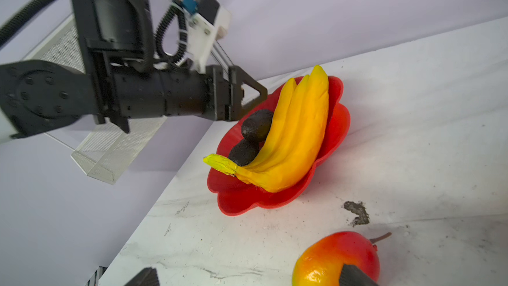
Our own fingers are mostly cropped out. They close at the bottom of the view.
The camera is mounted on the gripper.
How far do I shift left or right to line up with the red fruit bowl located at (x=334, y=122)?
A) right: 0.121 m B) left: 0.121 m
A) right: 0.121 m
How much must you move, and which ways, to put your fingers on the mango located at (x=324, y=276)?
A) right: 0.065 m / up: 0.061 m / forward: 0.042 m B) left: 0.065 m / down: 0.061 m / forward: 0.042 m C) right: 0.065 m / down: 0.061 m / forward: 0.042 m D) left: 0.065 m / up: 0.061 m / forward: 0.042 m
C) right: 0.065 m / down: 0.061 m / forward: 0.042 m
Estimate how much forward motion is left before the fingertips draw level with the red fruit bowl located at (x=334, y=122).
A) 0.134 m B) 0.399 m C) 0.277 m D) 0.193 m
D) 0.193 m
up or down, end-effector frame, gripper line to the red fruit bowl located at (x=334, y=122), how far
up: 0.018 m
